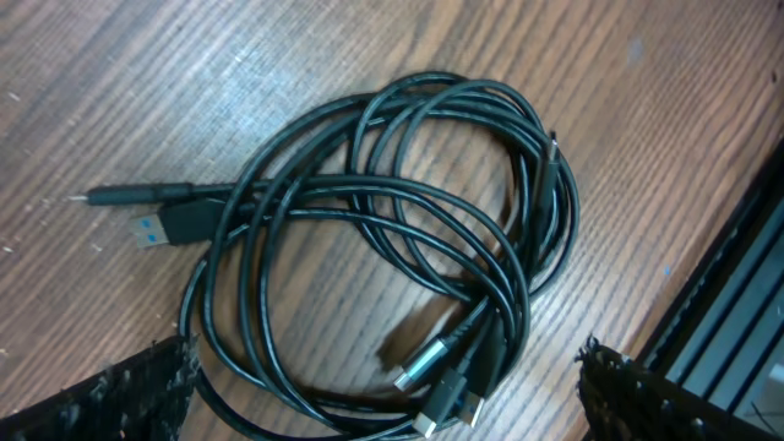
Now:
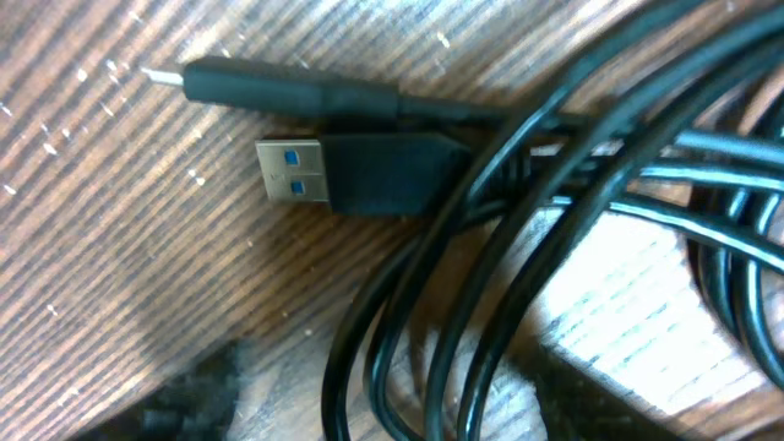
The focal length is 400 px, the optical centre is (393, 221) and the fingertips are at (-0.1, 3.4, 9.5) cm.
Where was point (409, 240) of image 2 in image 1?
[211, 250]
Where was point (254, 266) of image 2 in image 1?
[135, 291]
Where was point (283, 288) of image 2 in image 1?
[155, 300]
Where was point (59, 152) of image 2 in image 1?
[14, 250]
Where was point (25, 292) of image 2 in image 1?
out of view
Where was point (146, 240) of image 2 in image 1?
[68, 291]
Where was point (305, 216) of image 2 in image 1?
[161, 255]
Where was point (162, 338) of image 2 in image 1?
[79, 354]
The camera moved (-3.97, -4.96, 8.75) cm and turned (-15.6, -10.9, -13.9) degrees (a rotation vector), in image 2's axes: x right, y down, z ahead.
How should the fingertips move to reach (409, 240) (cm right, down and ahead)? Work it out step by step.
Match in image 1: (211, 250)
Lens distortion: small
With the camera's turn undone = (211, 250) rotated by (15.6, 10.9, 13.9) degrees = (304, 108)
Parallax in y = 108 − 240 = -132 px
Pixels from centre = 108 − 221 = -113 px
Depth = (focal length × move down − pixels from centre × move ahead) / parallax = (400 × (-4.96) − (-113) × 8.75) / (-132) = (-1984 − (-988.75)) / (-132) = -995.25 / (-132) = 7.5 cm
Right of the camera = (x − centre x) × depth / focal length = (409 − 393) × 7.5 / 400 = 0.3 cm
Down from the camera = (y − centre y) × depth / focal length = (240 − 221) × 7.5 / 400 = 0.4 cm
Offset = (right, down, depth) − fingertips = (0.3, 0.4, 7.5) − (-0.1, 3.4, 9.5) = (0.4, -3.0, -2.0) cm
Would the fingertips close on that exact spot? no
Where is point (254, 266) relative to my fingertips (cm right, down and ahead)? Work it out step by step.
Match in image 1: (135, 291)
Lens distortion: small
With the camera's turn undone = (135, 291) rotated by (15.6, 10.9, 13.9) degrees = (234, 131)
Parallax in y = 131 − 266 = -135 px
Pixels from centre = 131 − 221 = -90 px
Depth = (focal length × move down − pixels from centre × move ahead) / parallax = (400 × (-4.96) − (-90) × 8.75) / (-135) = (-1984 − (-787.5)) / (-135) = -1196.5 / (-135) = 8.9 cm
Right of the camera = (x − centre x) × depth / focal length = (254 − 393) × 8.9 / 400 = -3.1 cm
Down from the camera = (y − centre y) × depth / focal length = (266 − 221) × 8.9 / 400 = 1.0 cm
Offset = (right, down, depth) − fingertips = (-3.1, 1.0, 8.9) − (-0.1, 3.4, 9.5) = (-3.0, -2.4, -0.6) cm
Would the fingertips close on that exact spot? no
